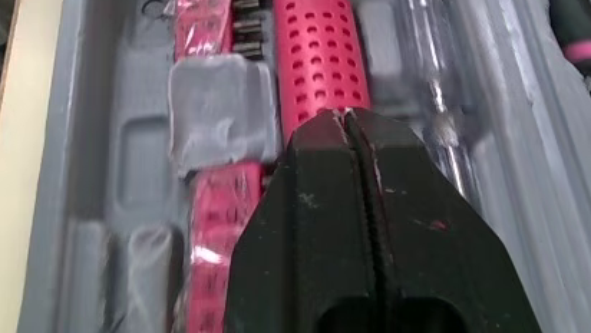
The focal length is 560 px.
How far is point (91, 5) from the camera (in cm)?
16.6
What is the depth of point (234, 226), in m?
0.130
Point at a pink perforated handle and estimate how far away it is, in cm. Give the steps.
Position in the image: (316, 9)
Edges: (274, 17), (351, 9)
Apparent size = √((351 − 274)² + (17 − 9)²) = 77 px
Physical size ≈ 2.1 cm
Distance from the camera = focal length × physical size ÷ apparent size = 560 × 2.1 ÷ 77 = 15.3 cm
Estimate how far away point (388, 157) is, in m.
0.073
